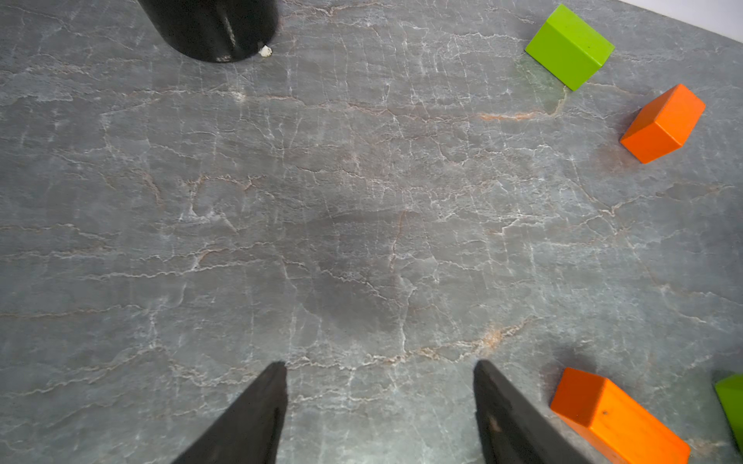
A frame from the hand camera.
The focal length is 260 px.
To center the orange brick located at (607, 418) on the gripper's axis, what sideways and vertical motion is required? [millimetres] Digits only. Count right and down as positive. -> 130, 66
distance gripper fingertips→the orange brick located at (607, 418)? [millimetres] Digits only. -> 147
